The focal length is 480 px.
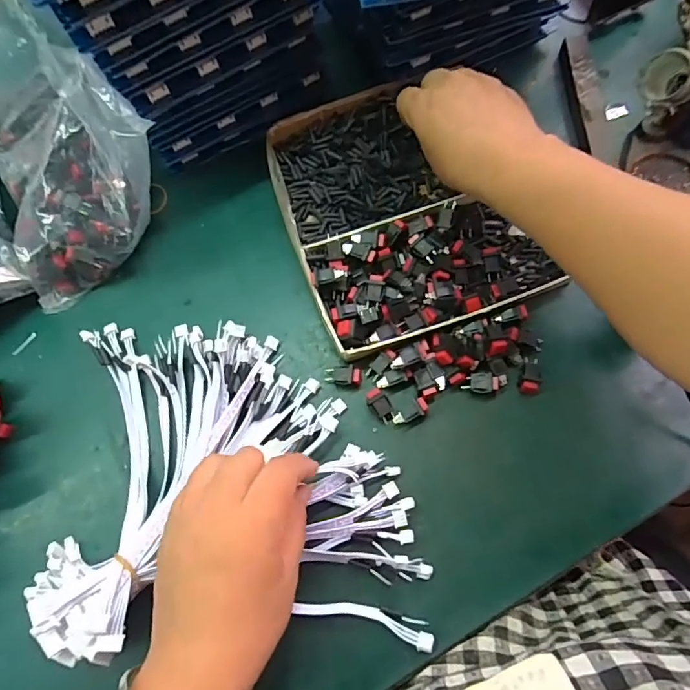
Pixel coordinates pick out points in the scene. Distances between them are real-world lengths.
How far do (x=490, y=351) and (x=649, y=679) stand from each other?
0.636 feet

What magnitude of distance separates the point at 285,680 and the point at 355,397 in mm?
180

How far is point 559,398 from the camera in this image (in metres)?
0.340

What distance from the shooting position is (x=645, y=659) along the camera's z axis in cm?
19.4

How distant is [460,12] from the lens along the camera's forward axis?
0.370 m

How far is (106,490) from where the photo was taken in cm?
33.2

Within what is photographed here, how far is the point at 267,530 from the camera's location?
23.7 cm

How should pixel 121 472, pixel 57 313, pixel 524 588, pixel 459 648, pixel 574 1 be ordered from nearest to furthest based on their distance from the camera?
1. pixel 459 648
2. pixel 524 588
3. pixel 121 472
4. pixel 57 313
5. pixel 574 1

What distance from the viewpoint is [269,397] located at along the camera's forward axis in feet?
1.096

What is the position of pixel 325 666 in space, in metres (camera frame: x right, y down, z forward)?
(-0.012, 0.199, 0.297)

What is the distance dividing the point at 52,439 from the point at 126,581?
0.416ft

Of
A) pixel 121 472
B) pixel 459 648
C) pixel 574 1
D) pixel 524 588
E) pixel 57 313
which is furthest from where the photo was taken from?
pixel 574 1

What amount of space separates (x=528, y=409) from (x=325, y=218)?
8.19 inches

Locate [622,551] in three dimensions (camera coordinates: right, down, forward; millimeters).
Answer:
(225, 167, 389)

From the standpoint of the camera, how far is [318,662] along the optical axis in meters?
0.297

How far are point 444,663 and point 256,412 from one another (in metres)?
0.185

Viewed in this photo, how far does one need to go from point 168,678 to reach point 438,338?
0.250 meters

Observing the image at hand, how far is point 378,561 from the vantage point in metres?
0.297

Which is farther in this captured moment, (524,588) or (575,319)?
(575,319)

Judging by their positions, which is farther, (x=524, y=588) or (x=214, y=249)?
(x=214, y=249)

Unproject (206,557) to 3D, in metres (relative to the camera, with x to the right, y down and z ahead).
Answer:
(-0.067, 0.102, 0.230)

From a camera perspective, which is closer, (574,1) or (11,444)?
(11,444)

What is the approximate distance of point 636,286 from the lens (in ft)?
0.829
